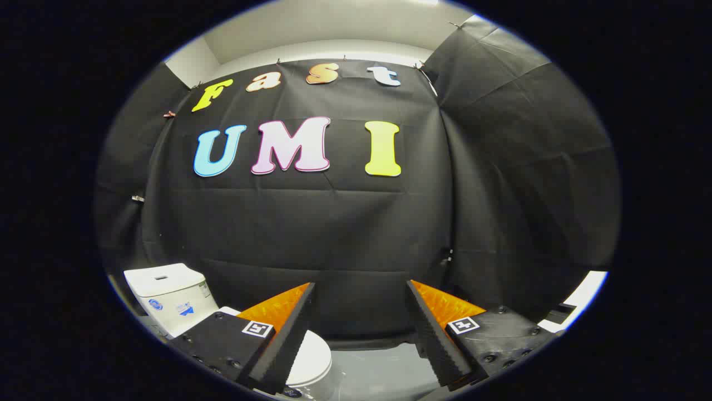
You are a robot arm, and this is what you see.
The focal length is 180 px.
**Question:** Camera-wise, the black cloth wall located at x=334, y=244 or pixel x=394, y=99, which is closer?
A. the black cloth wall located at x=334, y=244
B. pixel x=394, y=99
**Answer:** A

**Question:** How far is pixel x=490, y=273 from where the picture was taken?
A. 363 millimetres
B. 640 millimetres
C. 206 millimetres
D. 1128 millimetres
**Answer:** B

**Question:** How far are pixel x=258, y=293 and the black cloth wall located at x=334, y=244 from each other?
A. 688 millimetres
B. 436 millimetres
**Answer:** B

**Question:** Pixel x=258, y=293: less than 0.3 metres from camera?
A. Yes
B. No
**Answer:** B

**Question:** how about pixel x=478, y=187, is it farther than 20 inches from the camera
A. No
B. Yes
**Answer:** B

